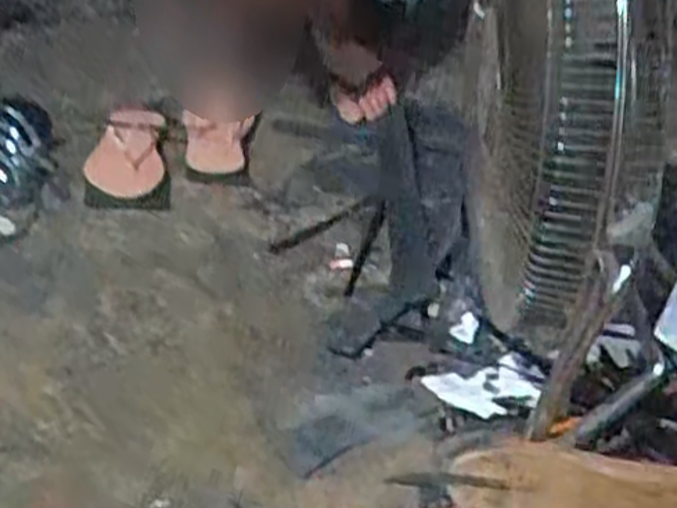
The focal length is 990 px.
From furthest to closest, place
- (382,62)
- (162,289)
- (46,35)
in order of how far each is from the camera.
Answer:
(46,35)
(382,62)
(162,289)

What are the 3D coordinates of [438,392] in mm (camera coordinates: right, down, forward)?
(91, 126, 898)

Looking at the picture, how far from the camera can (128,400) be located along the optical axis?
2.846 ft

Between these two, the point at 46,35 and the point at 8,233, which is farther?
the point at 46,35

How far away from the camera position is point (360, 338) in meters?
0.960

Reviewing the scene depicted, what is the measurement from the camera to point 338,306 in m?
1.003

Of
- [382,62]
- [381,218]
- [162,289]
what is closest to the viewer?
[162,289]

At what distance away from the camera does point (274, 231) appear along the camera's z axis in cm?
113.5

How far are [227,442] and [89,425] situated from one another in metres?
0.119

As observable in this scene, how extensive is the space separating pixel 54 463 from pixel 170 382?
5.15 inches

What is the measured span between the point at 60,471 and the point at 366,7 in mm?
968

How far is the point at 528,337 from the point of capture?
37.69 inches

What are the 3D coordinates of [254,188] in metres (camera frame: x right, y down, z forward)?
(-0.109, -0.084, 1.275)

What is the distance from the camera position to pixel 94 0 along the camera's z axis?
185.9 cm

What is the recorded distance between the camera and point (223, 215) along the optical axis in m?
1.167

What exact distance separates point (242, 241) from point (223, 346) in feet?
0.684

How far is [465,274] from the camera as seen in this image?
104.1 centimetres

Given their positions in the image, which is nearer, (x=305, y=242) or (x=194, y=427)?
(x=194, y=427)

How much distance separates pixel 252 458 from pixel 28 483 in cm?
17.6

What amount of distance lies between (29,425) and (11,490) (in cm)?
7.8

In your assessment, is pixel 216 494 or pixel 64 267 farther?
pixel 64 267

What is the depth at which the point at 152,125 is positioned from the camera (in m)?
1.370

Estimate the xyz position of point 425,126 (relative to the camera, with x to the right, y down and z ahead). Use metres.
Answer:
(0.119, -0.174, 1.345)
